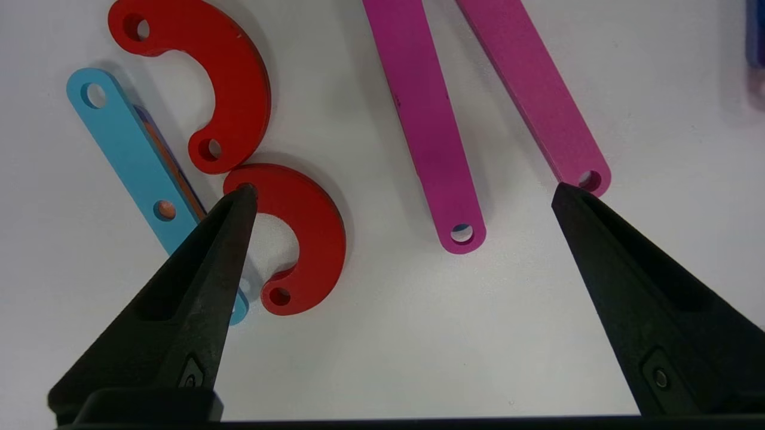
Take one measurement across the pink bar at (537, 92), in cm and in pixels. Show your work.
Real size ≈ 1.9 cm
Opposite edges: (515, 105), (562, 78)
Size in the image = √((562 − 515)² + (105 − 78)²) = 54 px
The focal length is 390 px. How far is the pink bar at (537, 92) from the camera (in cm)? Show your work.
Distance from the camera = focal length × real size / size in the image = 390 × 1.9 / 54 = 13.7 cm
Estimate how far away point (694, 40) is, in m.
0.14
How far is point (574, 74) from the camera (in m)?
0.15
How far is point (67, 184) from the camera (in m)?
0.17
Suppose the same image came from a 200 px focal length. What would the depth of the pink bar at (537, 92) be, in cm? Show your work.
Distance from the camera = focal length × real size / size in the image = 200 × 1.9 / 54 = 7.0 cm
